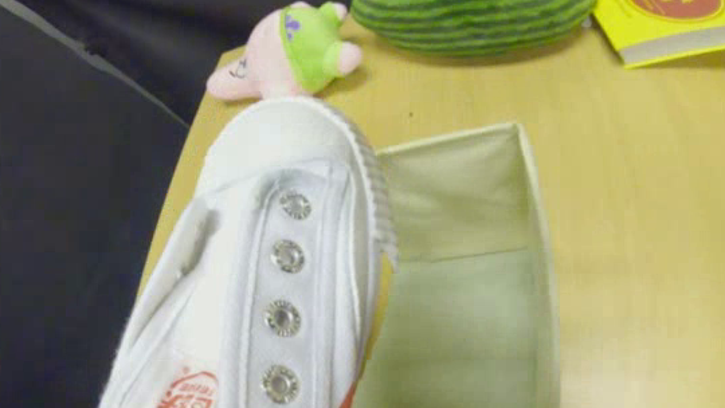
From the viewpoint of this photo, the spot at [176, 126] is 986 millimeters away.
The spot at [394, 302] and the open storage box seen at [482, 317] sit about 82 millimeters from each other.
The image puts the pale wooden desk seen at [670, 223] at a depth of 329 millimeters.
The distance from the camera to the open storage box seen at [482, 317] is 347 millimeters.
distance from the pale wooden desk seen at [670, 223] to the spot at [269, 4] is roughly 763 millimeters
